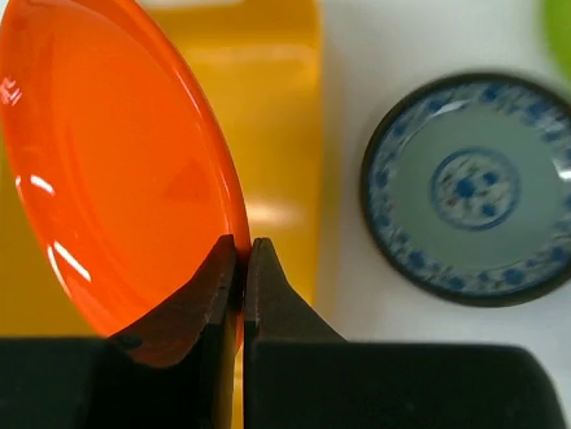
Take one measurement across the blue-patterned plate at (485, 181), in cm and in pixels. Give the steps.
True span ≈ 15.4 cm
Edges: (485, 73), (485, 304)
Span in pixels = 304 - 73 = 231 px
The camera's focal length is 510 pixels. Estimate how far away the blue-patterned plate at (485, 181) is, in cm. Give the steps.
Depth = focal length × true span / span in pixels = 510 × 15.4 / 231 = 34.0 cm
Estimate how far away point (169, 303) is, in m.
0.094
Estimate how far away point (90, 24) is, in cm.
17.6
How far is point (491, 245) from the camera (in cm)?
33.8
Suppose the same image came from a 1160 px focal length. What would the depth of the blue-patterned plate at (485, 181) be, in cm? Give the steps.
Depth = focal length × true span / span in pixels = 1160 × 15.4 / 231 = 77.3 cm
